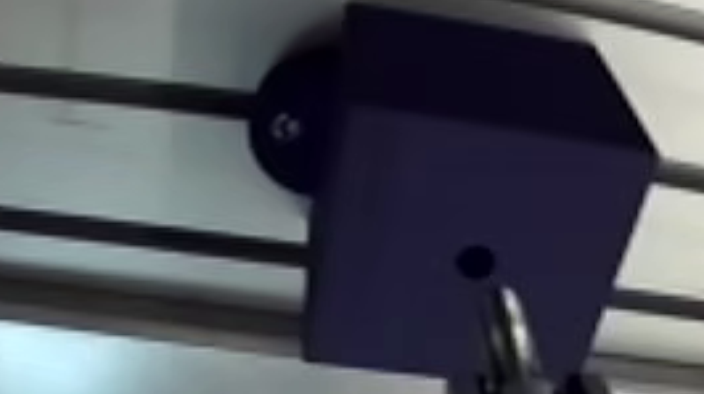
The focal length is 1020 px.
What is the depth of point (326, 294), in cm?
25.0
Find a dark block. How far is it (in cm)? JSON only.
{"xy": [490, 141], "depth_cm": 22.6}
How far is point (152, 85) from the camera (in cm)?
29.6
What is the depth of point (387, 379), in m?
0.347
